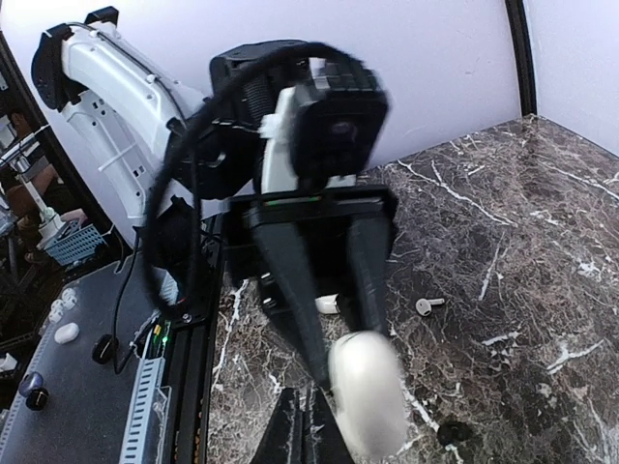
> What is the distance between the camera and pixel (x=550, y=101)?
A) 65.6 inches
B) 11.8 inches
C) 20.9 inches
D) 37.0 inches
C
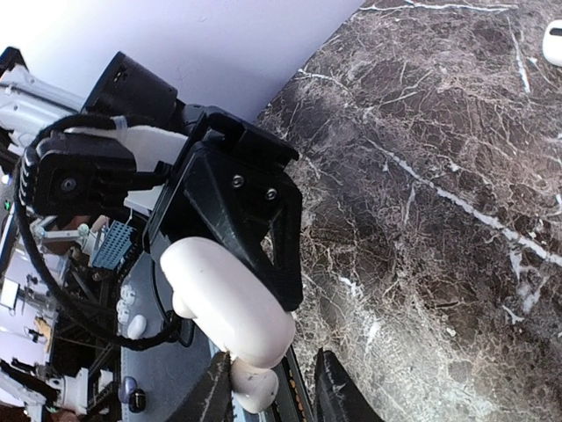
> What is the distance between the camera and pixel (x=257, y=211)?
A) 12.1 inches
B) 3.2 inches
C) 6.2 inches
C
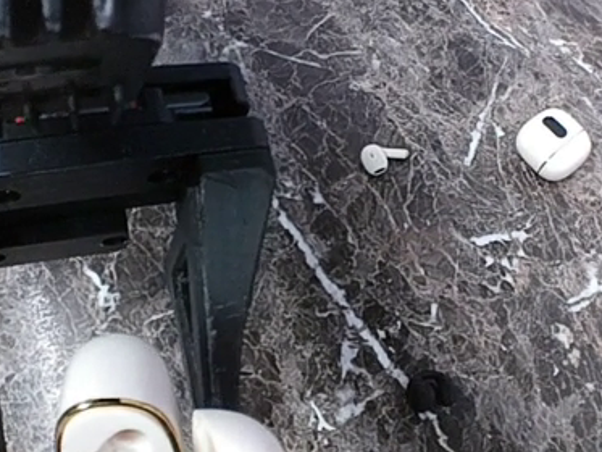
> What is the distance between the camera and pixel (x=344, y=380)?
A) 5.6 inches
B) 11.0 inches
B
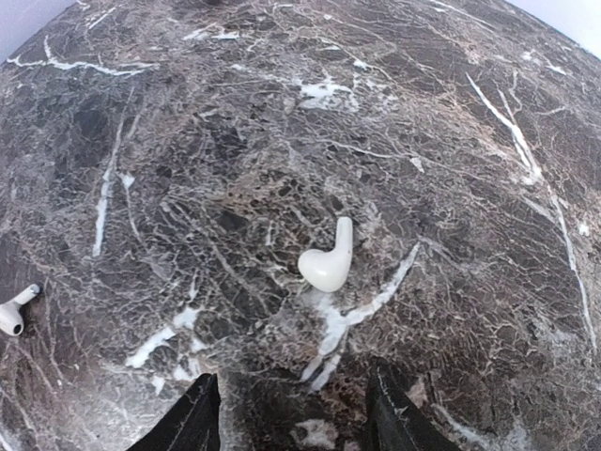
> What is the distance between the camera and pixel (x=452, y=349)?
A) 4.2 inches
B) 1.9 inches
A
